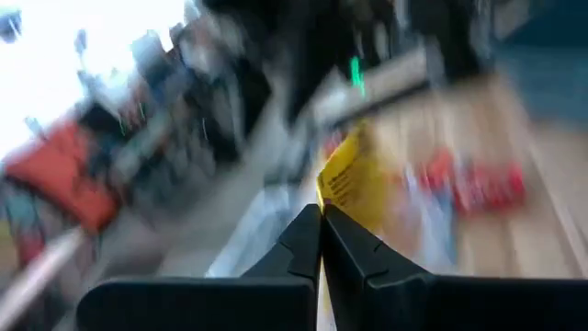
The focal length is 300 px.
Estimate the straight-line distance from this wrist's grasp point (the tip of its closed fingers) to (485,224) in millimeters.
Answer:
354

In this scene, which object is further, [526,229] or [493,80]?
[493,80]

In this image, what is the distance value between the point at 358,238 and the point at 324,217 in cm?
1.8

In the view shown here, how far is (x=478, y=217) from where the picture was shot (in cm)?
38.6

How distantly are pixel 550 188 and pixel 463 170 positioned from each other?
0.373 feet

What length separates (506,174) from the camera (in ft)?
1.33

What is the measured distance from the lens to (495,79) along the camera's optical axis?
0.56 m

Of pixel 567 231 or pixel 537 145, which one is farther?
pixel 537 145

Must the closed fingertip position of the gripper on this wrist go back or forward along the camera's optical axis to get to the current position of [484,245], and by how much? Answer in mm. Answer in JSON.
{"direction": "forward", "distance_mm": 246}

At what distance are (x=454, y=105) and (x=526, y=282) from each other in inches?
25.09

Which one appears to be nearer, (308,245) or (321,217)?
(308,245)

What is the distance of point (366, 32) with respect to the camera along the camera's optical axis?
0.20 m

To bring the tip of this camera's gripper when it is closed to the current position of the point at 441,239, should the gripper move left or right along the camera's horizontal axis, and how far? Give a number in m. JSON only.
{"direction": "right", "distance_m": 0.181}

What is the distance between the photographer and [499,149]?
1.454ft

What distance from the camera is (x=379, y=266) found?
6.4cm

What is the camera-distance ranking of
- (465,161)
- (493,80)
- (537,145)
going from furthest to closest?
(493,80) → (465,161) → (537,145)

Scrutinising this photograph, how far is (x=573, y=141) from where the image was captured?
38.0 cm

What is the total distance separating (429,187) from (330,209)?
42.6 cm

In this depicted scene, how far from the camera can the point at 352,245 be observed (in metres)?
0.07

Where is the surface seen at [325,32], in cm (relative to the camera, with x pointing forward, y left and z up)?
(20.5, -2.1, 9.4)

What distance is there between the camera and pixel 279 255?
68 mm

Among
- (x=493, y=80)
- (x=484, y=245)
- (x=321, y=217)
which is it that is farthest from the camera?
(x=493, y=80)

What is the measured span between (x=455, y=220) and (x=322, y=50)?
31.7cm

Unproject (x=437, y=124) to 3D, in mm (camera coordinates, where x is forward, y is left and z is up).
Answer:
(576, -276, 85)

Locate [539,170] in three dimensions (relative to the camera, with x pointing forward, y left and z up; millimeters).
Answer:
(380, -315, -3)

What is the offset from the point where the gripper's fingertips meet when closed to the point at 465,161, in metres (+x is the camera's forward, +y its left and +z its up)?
(0.359, -0.258, 0.030)

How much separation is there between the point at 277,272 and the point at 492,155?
0.49 m
